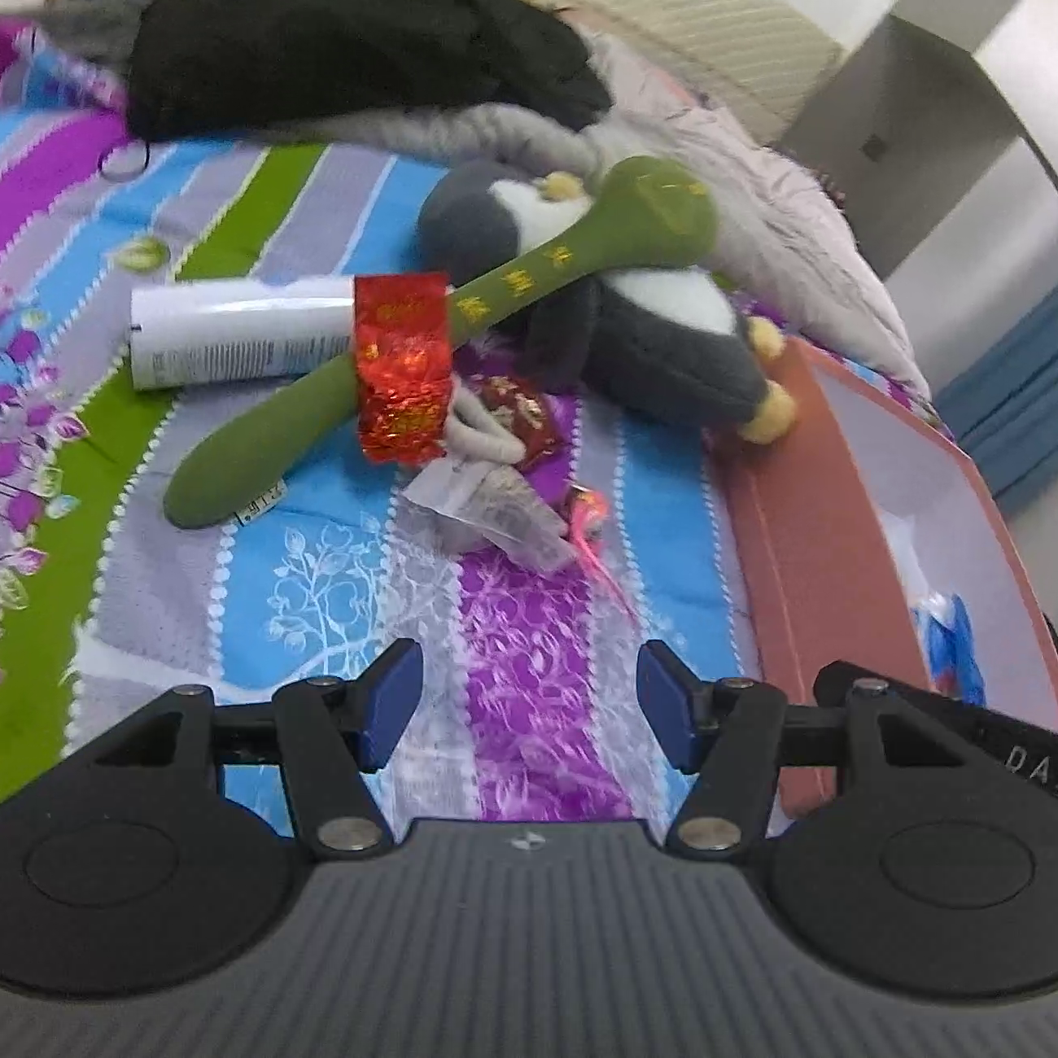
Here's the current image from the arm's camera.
Query: With the camera turning rightward, would whatever is at the centre of the current view leave the shot later or earlier than the white tube?
[1] later
[2] earlier
Result: 1
Query: Picture this frame reflected across its horizontal center line. On which side of the white tube, left or right, does the red foil packet at [403, 367] land?
[1] left
[2] right
Result: 2
